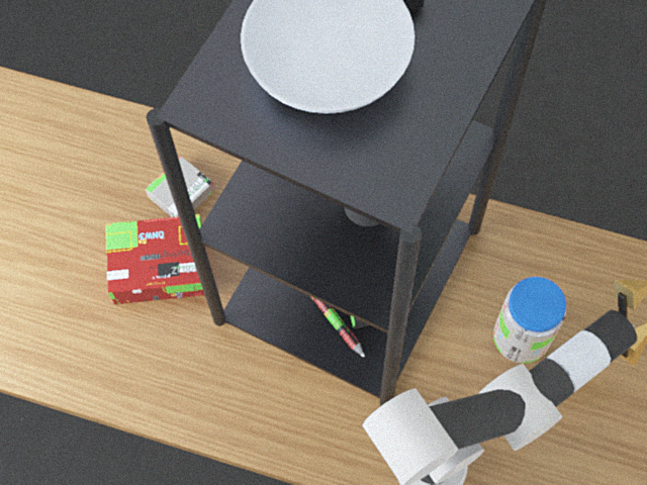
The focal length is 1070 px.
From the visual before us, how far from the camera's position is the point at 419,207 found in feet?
3.363

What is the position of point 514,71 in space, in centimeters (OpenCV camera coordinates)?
(22.3, -20.1, 125.1)

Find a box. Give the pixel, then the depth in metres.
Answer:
(150, 261), 1.613 metres

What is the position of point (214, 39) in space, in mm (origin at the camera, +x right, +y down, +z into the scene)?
(-112, -210, 1105)

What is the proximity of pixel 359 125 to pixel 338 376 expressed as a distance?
0.607 m

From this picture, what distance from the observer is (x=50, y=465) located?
2421 mm

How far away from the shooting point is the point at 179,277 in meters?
1.602

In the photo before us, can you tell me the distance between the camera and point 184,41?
2872 mm

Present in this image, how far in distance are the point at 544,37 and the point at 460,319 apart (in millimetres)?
1453

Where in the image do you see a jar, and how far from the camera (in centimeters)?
(530,319), 146.4 centimeters

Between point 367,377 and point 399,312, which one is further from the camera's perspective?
point 367,377

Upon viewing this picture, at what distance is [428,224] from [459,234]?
332mm

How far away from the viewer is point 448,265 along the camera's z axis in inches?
64.94

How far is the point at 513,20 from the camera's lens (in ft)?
3.638

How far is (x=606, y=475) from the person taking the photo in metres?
1.527

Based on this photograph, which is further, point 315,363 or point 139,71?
point 139,71

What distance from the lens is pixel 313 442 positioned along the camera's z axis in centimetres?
155.3

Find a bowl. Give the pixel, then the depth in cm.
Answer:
[328, 50], 109.3 cm

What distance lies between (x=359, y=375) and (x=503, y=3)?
2.159 feet

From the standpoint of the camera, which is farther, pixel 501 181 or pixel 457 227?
pixel 501 181

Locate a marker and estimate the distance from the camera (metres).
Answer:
(340, 326), 1.597 metres
